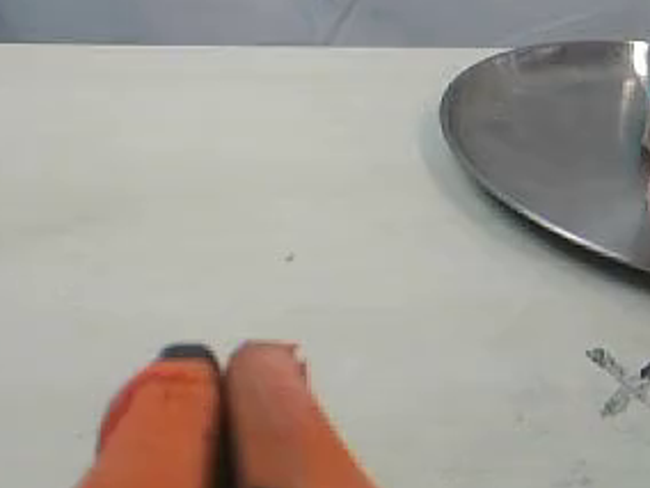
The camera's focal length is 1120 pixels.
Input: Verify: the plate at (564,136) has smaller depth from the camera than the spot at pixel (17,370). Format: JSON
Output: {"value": false}
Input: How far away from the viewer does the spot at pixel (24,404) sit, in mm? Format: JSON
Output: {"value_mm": 407}
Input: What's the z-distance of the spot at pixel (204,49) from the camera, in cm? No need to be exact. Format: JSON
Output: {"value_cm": 69}
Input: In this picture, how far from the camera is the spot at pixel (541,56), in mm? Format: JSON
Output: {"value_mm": 687}
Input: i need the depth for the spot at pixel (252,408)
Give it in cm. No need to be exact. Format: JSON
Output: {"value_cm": 10}
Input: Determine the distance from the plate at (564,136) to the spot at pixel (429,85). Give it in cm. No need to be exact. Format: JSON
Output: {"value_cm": 9}
